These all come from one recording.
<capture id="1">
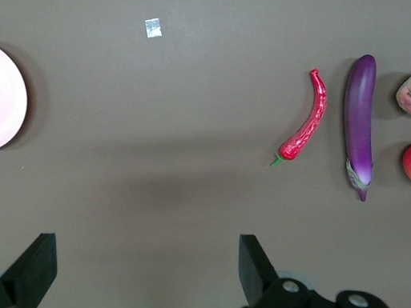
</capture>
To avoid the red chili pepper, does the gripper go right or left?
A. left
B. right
A. left

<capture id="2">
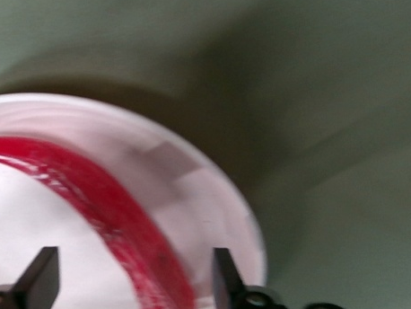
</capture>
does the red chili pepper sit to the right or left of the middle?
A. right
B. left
B. left

